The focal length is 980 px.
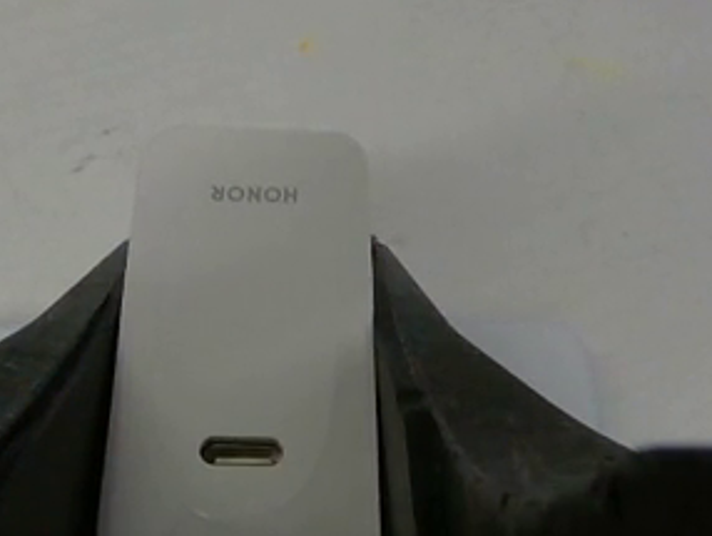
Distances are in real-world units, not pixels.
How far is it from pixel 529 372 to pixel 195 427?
8.7 cm

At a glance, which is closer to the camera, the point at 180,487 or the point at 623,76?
the point at 180,487

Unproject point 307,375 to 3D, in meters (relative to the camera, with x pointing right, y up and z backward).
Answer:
(-0.006, -0.012, -0.117)

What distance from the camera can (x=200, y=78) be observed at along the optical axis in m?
0.199

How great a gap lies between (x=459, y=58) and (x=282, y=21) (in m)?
0.039

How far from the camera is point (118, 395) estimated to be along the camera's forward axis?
0.113 meters

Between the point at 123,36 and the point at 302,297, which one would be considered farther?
the point at 123,36

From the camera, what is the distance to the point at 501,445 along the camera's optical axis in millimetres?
80

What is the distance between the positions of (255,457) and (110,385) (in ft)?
0.061

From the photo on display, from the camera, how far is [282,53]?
0.204m

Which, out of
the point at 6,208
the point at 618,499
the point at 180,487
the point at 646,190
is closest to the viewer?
the point at 618,499

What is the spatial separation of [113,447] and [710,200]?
14.2 cm

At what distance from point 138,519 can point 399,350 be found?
0.034m

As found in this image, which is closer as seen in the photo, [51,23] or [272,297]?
[272,297]

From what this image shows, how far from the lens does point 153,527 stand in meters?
0.108

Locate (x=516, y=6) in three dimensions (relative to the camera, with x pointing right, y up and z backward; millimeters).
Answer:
(36, 59, -219)

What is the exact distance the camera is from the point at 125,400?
113 mm

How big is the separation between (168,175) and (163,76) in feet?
0.255

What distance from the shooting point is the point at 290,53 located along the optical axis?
0.671 feet

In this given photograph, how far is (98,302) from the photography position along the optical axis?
4.66 inches

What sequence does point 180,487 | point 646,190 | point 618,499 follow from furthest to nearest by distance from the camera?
point 646,190, point 180,487, point 618,499

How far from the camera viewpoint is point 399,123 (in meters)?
0.202

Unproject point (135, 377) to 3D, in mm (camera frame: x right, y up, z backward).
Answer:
(-26, -13, -115)
